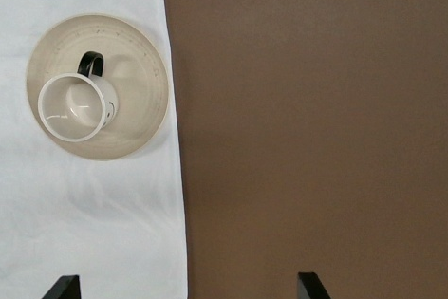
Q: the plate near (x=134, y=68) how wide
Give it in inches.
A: 8.3 inches
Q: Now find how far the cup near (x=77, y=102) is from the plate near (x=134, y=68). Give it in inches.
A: 4.0 inches
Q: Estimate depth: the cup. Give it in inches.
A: 22.1 inches
